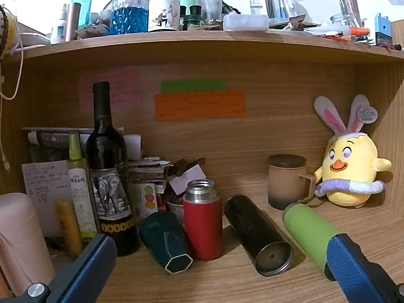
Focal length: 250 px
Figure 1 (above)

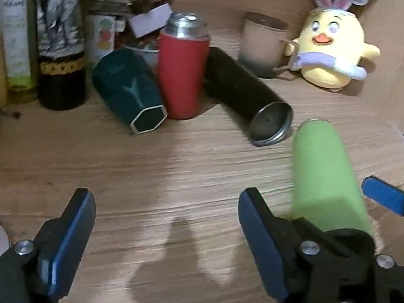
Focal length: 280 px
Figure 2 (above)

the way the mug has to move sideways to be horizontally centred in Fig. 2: left.
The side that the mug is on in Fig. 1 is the right.
